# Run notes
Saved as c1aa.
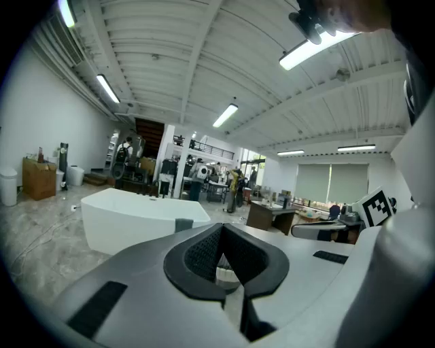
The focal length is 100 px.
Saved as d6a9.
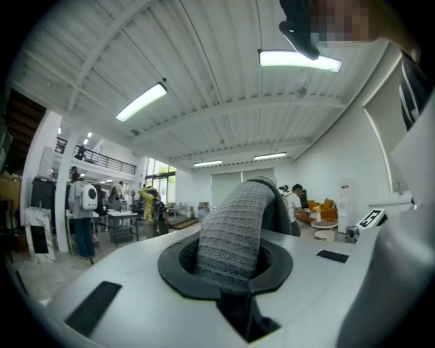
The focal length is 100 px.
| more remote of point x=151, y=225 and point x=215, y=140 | point x=215, y=140 |
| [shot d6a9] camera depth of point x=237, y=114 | 2.1 m |
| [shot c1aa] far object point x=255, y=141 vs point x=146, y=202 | point x=255, y=141 |
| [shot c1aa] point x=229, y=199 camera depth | 3.3 m |
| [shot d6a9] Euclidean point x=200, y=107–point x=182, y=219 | 4.6 m |
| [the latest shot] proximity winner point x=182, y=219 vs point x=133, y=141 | point x=133, y=141 |
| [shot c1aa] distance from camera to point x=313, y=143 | 2.6 m |
